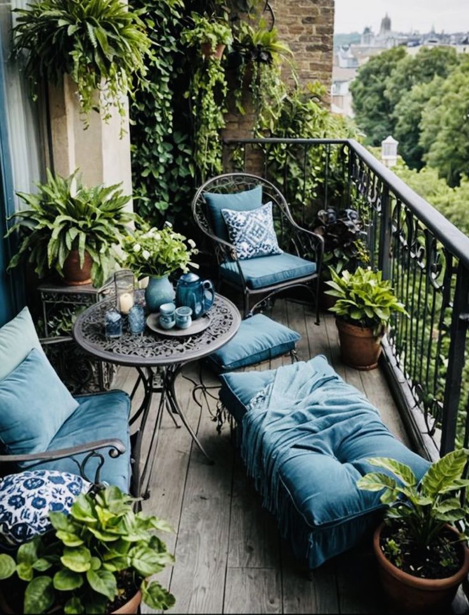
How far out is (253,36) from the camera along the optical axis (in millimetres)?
4449

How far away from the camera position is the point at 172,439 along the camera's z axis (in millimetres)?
2988

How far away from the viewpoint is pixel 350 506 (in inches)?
81.1

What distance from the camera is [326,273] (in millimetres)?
4633

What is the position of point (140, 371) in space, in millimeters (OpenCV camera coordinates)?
(-400, 274, 2736)

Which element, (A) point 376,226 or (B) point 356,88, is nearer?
(A) point 376,226

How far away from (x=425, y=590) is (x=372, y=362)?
189cm

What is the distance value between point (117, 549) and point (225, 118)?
3.66 m

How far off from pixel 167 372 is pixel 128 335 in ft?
0.87

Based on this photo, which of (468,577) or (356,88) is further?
(356,88)

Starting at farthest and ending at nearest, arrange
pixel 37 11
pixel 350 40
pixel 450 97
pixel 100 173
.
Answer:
1. pixel 350 40
2. pixel 450 97
3. pixel 100 173
4. pixel 37 11

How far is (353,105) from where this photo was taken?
29969mm

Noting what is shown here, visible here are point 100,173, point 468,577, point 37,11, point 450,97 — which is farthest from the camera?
point 450,97

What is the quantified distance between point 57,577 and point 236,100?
3740 millimetres

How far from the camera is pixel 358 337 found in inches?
141

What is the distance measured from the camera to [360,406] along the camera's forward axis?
2516mm

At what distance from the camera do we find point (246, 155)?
192 inches

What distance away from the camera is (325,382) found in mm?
2727

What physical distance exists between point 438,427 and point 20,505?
1.91 meters

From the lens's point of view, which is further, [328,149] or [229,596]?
[328,149]

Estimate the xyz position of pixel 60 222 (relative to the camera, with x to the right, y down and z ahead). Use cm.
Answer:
(-81, -40, 301)

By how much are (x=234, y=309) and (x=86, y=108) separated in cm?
129

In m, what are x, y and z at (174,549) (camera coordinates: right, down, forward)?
(-0.21, 0.87, 2.31)
